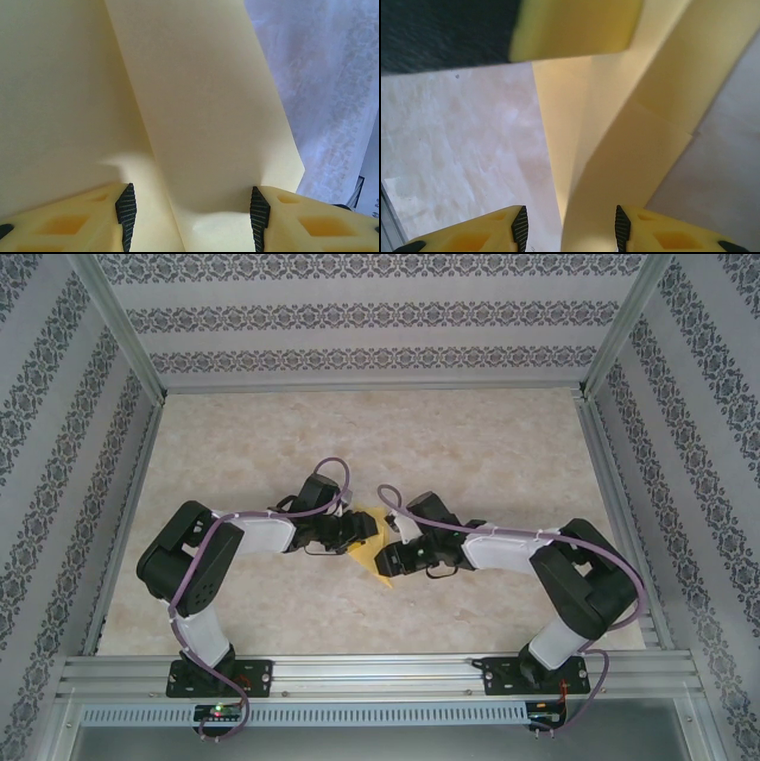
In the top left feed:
Q1. Give me the depth of the paper at (182,68).
A1. 9.1 centimetres

Q2. Q: in the gripper's own frame, how should the end effector translate to align with the paper at (182,68)?
A2. Left 0.4 centimetres / up 4.1 centimetres

